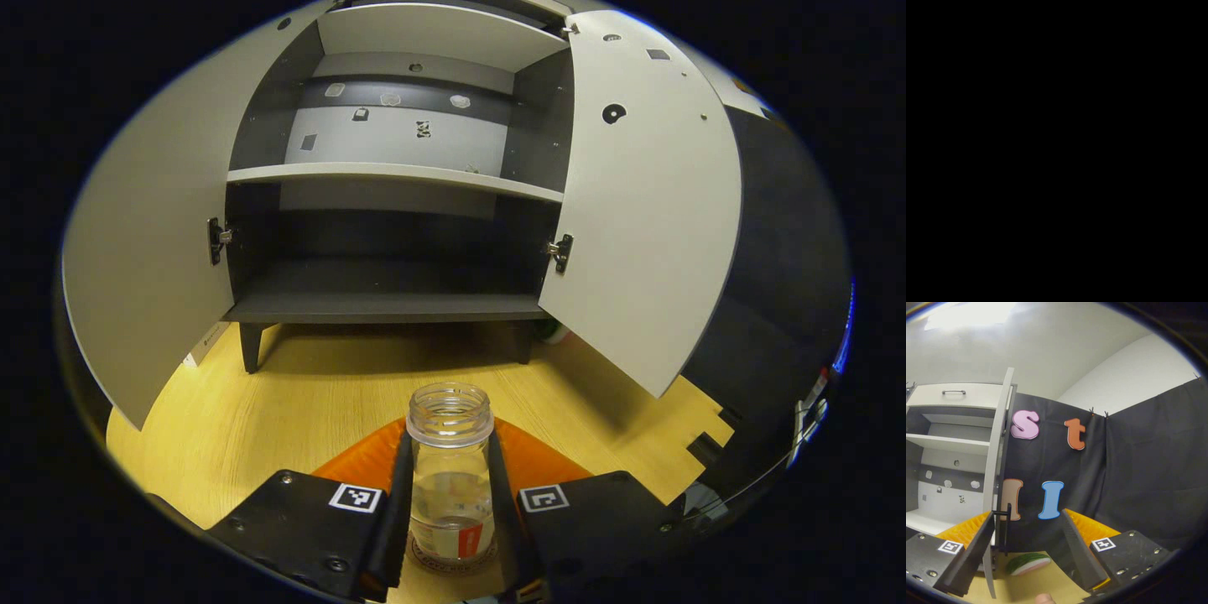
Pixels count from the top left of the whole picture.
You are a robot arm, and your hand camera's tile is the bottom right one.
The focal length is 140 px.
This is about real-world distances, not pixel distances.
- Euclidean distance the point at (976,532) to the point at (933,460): 29.9 inches
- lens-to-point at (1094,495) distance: 36.8 inches
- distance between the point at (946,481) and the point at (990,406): 21.5 inches
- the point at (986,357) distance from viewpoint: 43.4 inches
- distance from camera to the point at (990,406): 17.3 inches
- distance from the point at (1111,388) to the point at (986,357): 59.8 inches
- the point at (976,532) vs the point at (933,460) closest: the point at (976,532)
